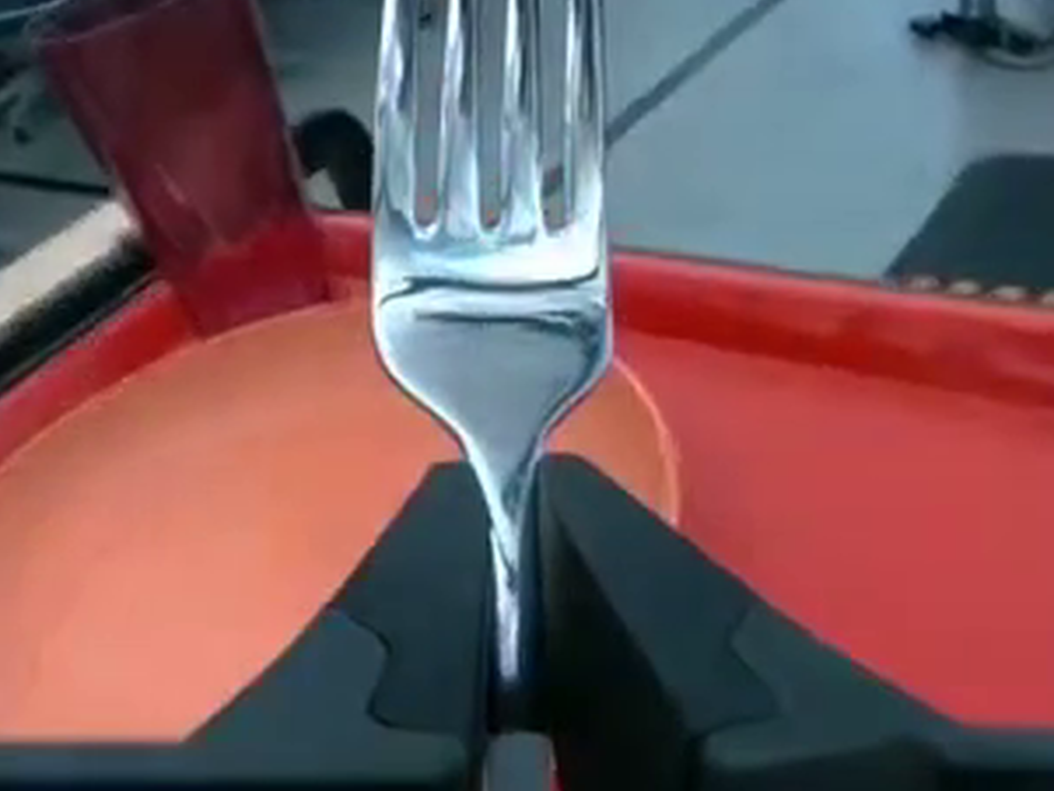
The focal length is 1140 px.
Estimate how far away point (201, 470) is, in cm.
41.0
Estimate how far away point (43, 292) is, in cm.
57.9
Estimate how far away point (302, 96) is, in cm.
348.2
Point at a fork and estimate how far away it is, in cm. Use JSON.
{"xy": [495, 330], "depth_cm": 10.7}
